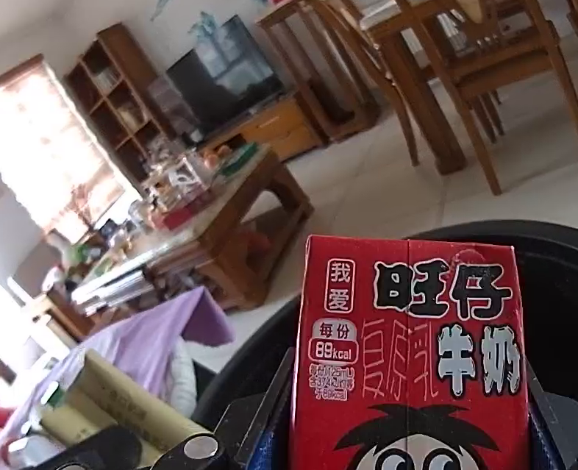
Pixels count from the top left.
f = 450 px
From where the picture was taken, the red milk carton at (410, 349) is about 10 centimetres away.
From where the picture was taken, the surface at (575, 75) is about 196 centimetres away.
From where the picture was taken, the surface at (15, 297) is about 340 centimetres away.
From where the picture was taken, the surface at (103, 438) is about 17 centimetres away.
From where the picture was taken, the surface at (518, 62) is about 135 centimetres away.
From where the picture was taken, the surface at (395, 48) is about 172 centimetres away.
